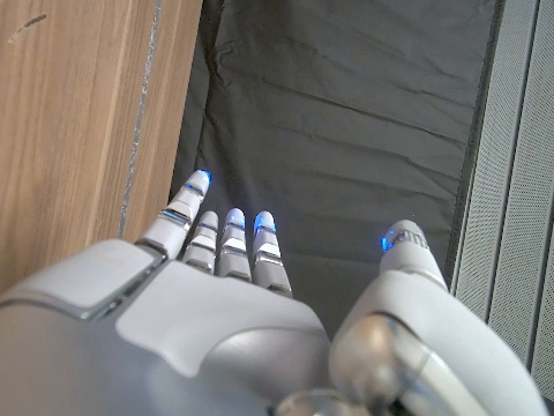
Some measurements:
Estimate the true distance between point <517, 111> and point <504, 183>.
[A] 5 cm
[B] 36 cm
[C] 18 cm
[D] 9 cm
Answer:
[B]
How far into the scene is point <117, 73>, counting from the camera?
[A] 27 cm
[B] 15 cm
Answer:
[A]
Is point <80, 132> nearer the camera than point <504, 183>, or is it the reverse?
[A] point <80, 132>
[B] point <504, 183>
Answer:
[A]
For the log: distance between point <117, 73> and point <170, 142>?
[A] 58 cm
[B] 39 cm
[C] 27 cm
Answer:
[C]
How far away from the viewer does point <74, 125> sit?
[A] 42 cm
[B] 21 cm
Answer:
[B]
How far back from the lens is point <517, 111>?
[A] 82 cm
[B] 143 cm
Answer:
[B]
